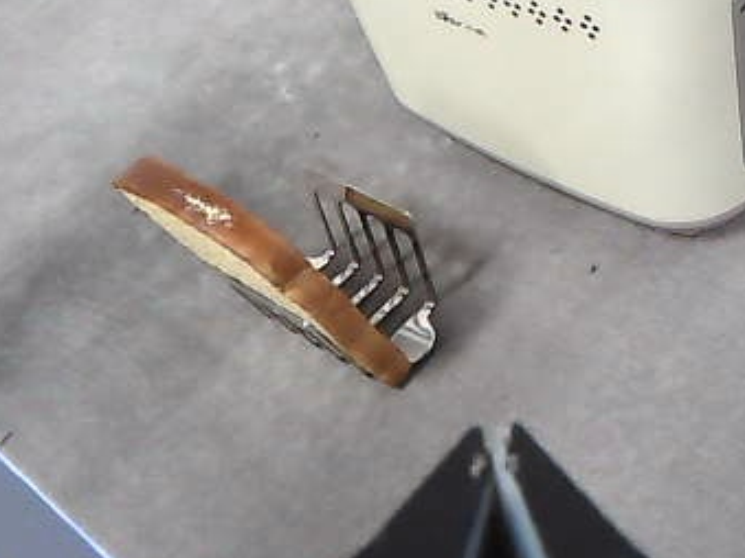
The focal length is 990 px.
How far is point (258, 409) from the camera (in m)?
0.501
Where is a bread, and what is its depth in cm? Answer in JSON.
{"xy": [212, 225], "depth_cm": 37.5}
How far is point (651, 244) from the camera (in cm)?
50.3
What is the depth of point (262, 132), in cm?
62.2
